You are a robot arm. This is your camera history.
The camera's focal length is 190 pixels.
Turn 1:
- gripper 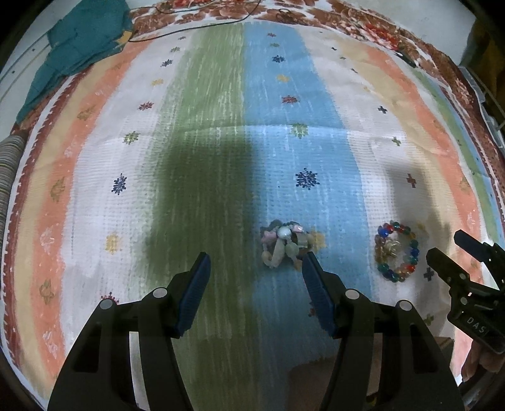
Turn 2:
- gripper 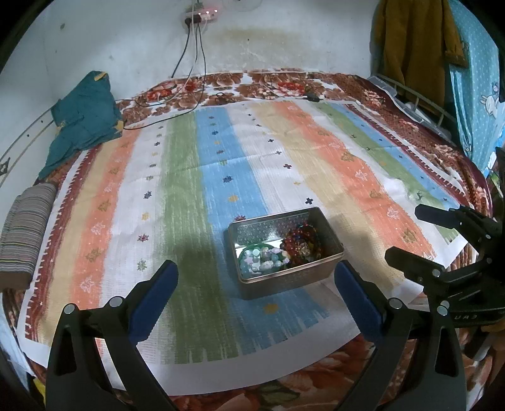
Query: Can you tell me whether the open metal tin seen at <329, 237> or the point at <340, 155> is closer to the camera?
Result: open metal tin seen at <329, 237>
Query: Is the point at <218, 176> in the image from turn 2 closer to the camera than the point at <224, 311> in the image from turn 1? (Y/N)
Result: N
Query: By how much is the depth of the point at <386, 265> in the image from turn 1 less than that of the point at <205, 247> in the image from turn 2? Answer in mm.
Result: 153
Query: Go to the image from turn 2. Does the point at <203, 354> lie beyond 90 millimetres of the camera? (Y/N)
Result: Y
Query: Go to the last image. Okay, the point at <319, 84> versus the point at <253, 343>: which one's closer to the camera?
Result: point at <253, 343>
